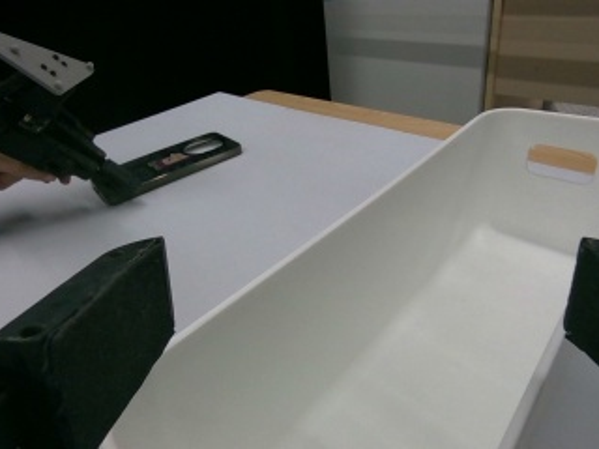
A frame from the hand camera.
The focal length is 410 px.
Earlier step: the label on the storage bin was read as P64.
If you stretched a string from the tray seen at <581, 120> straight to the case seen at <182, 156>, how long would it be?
0.403 meters.
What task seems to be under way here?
Picking up a flat dark object
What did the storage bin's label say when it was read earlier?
P64
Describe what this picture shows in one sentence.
A dark gripper at the left reaches a flat, dark, oblong object on a white table, while a long white bin with a handle hole sits in the foreground between two dark gripper fingers.
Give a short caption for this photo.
Gripper at work beside a white bin
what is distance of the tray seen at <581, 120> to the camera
0.224 meters.
